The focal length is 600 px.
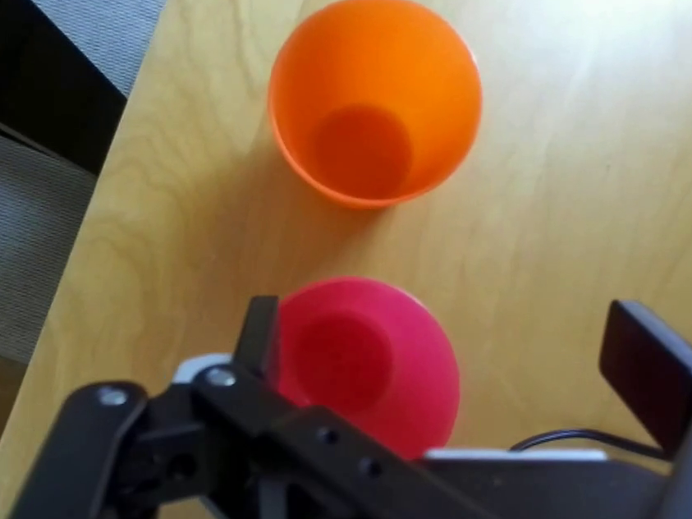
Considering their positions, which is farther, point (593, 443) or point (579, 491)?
point (593, 443)

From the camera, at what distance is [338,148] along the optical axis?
11.67 inches

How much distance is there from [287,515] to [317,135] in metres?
0.221

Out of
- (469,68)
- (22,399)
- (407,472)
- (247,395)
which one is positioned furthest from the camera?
(22,399)

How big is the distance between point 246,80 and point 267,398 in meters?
0.225

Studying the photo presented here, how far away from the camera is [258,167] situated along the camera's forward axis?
0.971 ft

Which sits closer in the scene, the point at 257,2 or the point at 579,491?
the point at 579,491

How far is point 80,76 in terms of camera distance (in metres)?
0.574

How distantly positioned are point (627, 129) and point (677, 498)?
0.264m

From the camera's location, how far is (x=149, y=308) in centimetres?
29.0

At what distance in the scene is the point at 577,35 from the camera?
30.5 centimetres

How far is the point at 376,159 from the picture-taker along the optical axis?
0.297 meters

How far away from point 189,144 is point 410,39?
123 mm

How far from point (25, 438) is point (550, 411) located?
0.826 feet

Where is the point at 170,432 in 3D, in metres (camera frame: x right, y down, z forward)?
(-0.032, 0.031, 0.109)

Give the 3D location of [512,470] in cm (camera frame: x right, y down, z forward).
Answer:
(2.5, 3.2, 9.3)

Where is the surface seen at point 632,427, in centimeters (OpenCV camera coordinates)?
(13.7, 8.1, 29.5)

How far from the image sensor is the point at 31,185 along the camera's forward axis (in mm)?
1064

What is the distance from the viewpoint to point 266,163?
29.6cm

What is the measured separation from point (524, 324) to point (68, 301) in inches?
8.72

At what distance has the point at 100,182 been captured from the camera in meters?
0.294

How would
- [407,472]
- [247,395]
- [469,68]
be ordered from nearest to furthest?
[407,472] → [247,395] → [469,68]

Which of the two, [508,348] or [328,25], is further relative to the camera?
[508,348]
